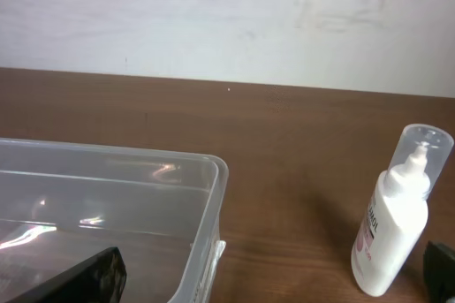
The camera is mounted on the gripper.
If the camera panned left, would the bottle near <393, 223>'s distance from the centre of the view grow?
yes
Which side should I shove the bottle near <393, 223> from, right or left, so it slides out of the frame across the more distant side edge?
right
